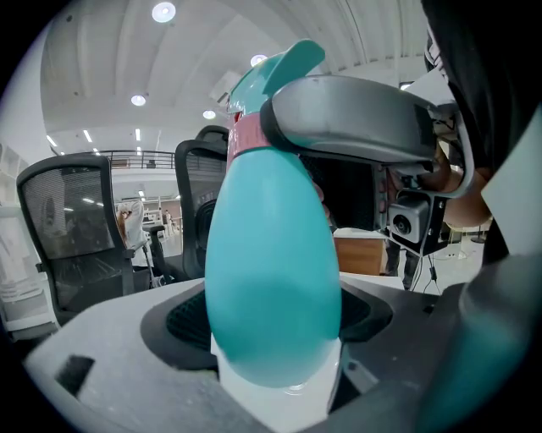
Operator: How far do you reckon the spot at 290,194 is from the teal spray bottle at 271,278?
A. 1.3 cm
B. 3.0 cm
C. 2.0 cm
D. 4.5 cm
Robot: D
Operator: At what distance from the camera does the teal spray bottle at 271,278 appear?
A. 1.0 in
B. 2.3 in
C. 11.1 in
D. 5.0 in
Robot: B
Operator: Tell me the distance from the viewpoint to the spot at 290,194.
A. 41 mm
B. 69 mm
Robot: B
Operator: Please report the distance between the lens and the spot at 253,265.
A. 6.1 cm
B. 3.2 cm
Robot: A
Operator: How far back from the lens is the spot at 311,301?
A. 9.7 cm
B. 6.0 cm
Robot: B
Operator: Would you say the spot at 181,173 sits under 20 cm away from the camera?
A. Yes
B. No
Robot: B
